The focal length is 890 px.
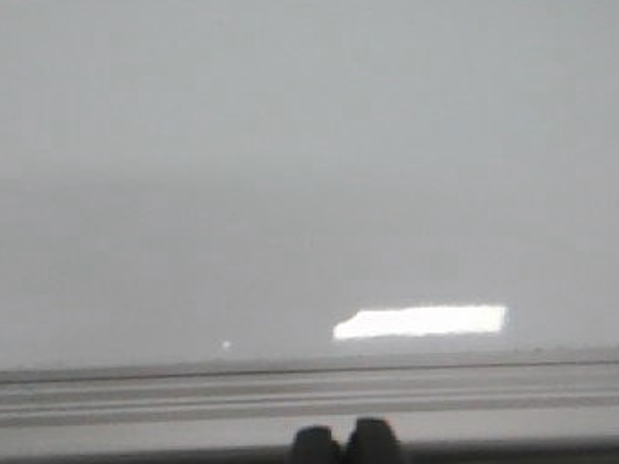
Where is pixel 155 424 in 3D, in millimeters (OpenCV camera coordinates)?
(-33, 42, 194)

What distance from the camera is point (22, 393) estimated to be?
0.190 meters

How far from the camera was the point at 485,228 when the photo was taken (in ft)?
0.676

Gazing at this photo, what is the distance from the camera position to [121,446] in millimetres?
192

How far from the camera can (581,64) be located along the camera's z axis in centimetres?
21.9

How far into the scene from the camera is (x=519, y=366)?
0.197 meters

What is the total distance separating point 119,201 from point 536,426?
10.5 cm

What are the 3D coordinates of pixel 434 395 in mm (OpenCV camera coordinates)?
(27, 36, 194)

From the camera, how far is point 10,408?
19.3 centimetres

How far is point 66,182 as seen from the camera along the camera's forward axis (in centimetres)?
20.2

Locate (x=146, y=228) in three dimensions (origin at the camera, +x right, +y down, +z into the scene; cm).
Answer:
(-3.6, -0.1, 20.0)

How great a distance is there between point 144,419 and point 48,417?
20mm

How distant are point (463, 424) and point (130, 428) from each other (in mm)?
72

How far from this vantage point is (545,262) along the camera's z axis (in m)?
0.204

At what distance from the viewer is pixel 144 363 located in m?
0.192
